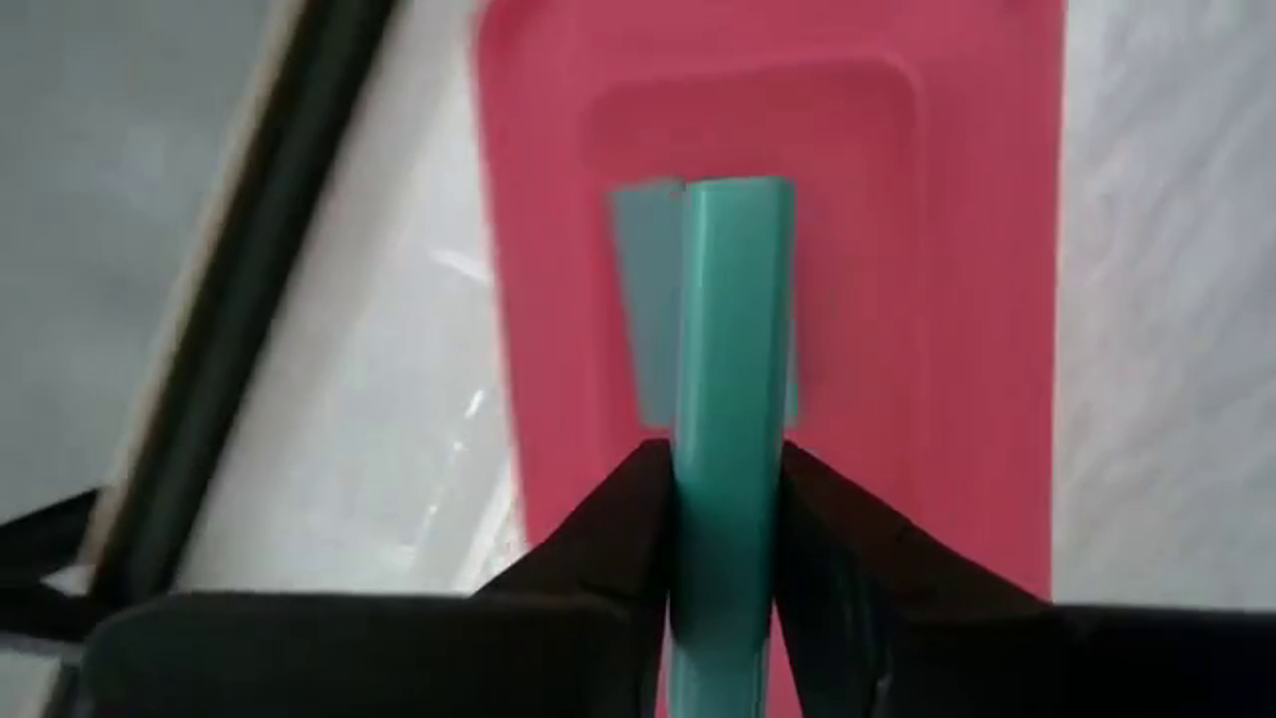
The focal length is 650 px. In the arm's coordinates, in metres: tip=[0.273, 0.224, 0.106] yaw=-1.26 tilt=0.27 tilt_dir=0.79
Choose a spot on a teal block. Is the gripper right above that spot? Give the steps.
Teal block: at (732, 318)
Spot straight below the gripper: (703, 477)
Gap right in the image ≈ 0.005 m
Gap up in the image ≈ 0.028 m
Image right, in the arm's axes = (cos(yaw), sin(yaw)) = (cos(-1.26), sin(-1.26)) = (0.306, -0.952)
Image up, in the arm's axes = (-sin(yaw), cos(yaw)) = (0.952, 0.306)
Move = gap right × image right + gap up × image up = 0.005 × (0.306, -0.952) + 0.028 × (0.952, 0.306) = (0.028, 0.004) m
New position = tip + move = (0.273, 0.224) + (0.028, 0.004) = (0.301, 0.228) m
Length of the move = √(0.028² + 0.004²) = 0.028 m
Lined up (within 0.02 m)? 0.028 ≥ 0.02, so no
